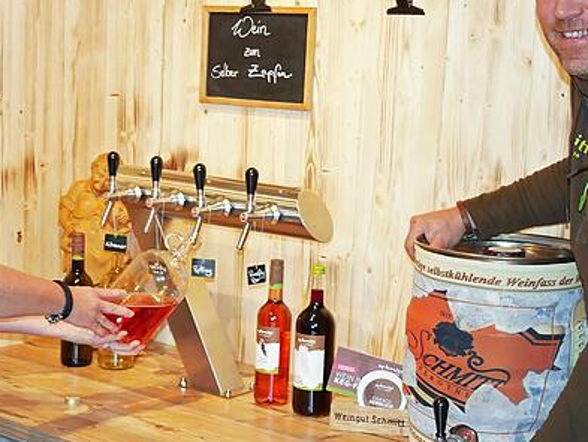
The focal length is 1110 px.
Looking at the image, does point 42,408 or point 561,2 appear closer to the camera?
point 561,2

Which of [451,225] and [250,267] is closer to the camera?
[451,225]

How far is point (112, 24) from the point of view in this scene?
2.86m

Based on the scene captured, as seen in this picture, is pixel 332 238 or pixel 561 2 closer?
pixel 561 2

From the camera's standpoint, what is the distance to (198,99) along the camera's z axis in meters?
2.71

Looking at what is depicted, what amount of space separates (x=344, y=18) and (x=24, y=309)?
968 mm

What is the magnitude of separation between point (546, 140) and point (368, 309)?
562 millimetres

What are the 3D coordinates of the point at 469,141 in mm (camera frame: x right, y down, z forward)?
(361, -164, 2294)

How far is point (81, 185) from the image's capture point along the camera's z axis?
2.67 metres

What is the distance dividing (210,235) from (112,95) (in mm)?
478

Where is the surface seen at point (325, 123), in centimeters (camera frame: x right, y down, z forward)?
(7, -22, 251)

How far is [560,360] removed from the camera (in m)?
1.80

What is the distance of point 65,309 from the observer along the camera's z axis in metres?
2.07

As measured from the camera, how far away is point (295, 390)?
2.33 metres

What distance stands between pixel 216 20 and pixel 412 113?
0.57 m

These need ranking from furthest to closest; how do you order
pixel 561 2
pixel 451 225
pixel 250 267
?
pixel 250 267 → pixel 451 225 → pixel 561 2

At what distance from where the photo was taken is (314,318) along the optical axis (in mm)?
2306

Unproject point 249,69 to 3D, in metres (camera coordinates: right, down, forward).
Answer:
(-0.11, -0.36, 2.60)

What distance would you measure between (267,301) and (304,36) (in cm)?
61

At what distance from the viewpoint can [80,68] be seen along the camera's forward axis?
2.87 m

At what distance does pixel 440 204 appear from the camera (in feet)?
7.69

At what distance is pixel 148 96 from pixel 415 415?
4.09 ft

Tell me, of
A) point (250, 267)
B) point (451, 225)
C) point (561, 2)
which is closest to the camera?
point (561, 2)
